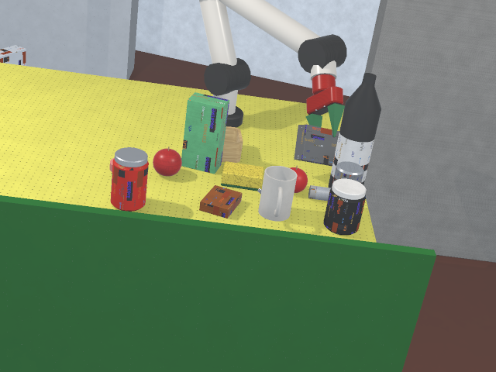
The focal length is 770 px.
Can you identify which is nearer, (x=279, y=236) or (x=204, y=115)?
(x=279, y=236)

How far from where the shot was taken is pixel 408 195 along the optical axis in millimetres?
3217

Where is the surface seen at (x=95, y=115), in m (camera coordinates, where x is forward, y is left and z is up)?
(2.160, 0.429, 0.198)

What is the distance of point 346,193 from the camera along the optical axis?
1.71 meters

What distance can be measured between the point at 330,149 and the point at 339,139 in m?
0.10

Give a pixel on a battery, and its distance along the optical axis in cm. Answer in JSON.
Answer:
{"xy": [318, 193], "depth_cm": 187.7}

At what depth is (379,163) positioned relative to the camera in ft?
10.34

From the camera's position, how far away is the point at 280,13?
81.44 inches

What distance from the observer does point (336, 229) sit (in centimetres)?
175.0

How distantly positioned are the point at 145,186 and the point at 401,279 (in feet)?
2.11

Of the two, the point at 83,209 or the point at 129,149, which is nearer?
the point at 83,209

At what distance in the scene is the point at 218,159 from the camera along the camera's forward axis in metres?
1.94

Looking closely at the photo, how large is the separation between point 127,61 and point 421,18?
7.095ft

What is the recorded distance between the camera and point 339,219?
1738 mm

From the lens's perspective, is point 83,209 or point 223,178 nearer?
point 83,209

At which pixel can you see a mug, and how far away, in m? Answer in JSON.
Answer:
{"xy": [277, 193], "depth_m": 1.743}

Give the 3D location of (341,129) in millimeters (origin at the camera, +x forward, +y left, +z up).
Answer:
(1879, -229, 138)

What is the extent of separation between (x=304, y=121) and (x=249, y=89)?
2541 millimetres

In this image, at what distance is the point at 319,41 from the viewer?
201.5cm
